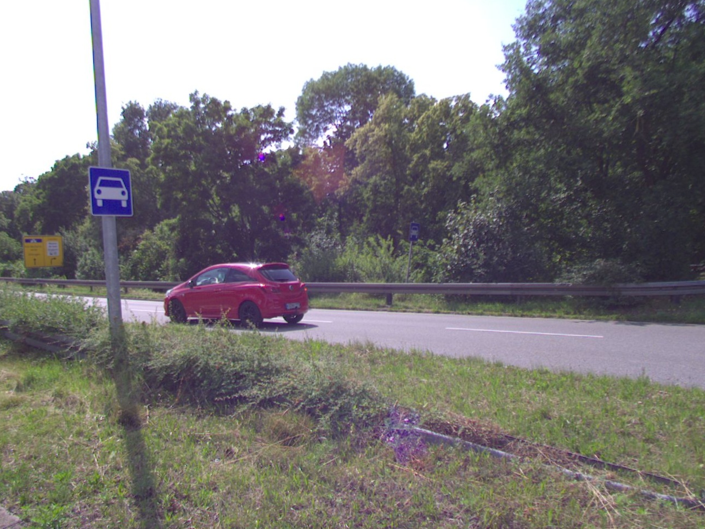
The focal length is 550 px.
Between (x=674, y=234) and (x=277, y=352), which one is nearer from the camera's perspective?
(x=277, y=352)

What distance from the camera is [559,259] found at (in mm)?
17810

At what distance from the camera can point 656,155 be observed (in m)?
16.8

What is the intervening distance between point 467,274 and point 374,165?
24.4m

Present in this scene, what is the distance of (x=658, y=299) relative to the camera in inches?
561

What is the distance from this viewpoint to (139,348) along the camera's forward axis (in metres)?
6.14

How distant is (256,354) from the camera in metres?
7.51

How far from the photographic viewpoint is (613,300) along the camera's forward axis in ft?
45.9

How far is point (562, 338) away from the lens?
10034 millimetres

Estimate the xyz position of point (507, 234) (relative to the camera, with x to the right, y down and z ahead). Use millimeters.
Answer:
(4530, -858, 16730)

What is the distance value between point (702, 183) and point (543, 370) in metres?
10.9

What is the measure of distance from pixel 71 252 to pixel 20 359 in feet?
118

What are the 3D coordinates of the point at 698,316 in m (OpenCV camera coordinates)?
(7.42, 1.11, 12.64)

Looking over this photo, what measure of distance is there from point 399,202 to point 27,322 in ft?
114

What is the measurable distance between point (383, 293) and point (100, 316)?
11.1 metres

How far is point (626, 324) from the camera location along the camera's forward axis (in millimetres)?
12824

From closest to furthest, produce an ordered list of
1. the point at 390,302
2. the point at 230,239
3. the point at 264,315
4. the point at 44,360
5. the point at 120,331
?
the point at 120,331 → the point at 44,360 → the point at 264,315 → the point at 390,302 → the point at 230,239

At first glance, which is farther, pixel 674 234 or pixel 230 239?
pixel 230 239

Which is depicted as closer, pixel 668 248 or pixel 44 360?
pixel 44 360

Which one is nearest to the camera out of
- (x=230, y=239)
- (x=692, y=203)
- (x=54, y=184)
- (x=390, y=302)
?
(x=692, y=203)

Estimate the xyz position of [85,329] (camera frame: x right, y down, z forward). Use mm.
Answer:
(-3459, 820, 6791)

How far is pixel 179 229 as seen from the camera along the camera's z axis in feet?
91.4

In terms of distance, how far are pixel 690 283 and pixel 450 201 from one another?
21.2 metres
